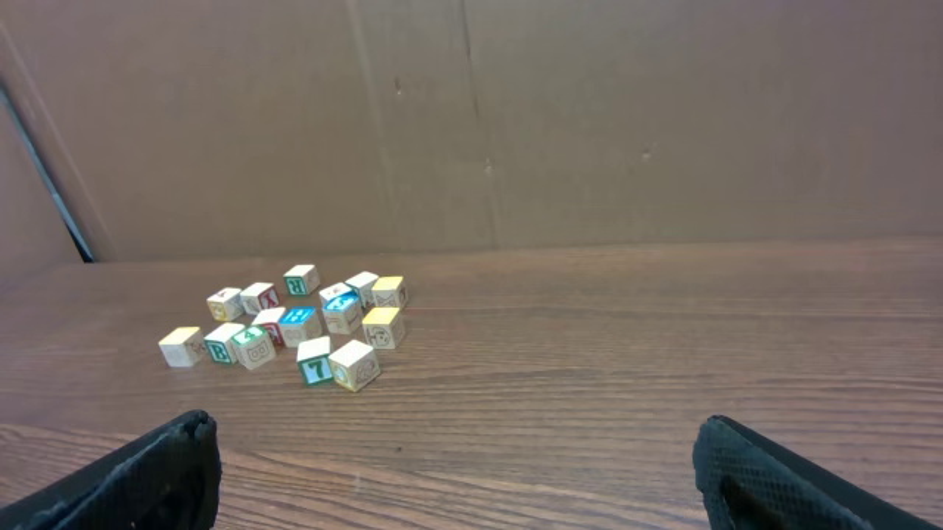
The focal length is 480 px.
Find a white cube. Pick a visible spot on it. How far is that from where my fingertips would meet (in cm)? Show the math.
Where the fingertips would meet: pixel (466, 438), depth ≈ 9.5 cm
White cube: pixel (181, 345), depth ≈ 49.0 cm
Ahead = object depth − fingertip depth = 49.0 − 9.5 = 39.5 cm
Right of the fingertips ≈ -29.4 cm
Down from the fingertips ≈ 5.0 cm
Straight-line distance = √(ahead² + right² + down²) = √(39.5² + (-29.4)² + 5.0²) = 49.5 cm
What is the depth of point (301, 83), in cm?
64.3
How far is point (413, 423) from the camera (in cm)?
37.3
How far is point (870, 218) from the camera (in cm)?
51.4
